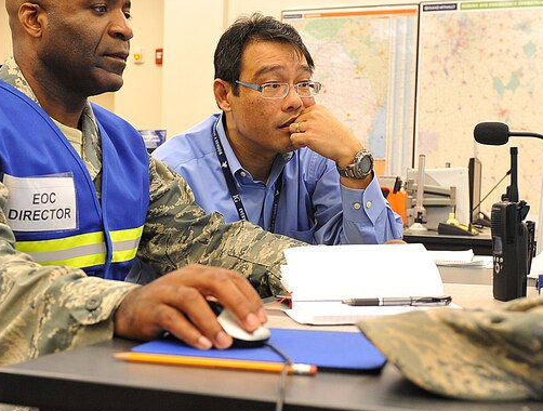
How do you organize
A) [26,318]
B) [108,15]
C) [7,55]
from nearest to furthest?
[26,318] < [108,15] < [7,55]

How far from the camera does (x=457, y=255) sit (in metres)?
2.07

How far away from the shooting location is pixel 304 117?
6.38 feet

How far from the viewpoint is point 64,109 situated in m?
1.47

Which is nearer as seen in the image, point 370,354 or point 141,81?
point 370,354

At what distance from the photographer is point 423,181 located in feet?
13.0

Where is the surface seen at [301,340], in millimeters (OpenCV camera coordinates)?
(30, 137, 765)

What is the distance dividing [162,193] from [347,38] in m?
4.01

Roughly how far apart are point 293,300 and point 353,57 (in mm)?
4423

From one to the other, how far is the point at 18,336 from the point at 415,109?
4587 millimetres

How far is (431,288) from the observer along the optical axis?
1.11m

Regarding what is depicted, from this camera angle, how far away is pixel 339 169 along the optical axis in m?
1.89

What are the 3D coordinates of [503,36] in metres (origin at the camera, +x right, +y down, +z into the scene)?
(1.50, -1.10, 4.89)

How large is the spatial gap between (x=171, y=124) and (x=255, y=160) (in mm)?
3612

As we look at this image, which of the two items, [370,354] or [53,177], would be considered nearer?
[370,354]

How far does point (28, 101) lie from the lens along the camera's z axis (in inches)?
51.0

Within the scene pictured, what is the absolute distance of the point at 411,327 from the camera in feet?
1.81

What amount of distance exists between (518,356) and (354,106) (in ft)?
16.1

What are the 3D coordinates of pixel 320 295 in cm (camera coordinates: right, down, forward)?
(7, 13, 110)

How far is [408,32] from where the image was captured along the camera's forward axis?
5139mm

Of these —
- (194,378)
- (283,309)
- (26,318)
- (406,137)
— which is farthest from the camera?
(406,137)

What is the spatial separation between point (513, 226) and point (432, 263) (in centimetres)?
17

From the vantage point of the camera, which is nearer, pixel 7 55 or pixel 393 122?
pixel 393 122
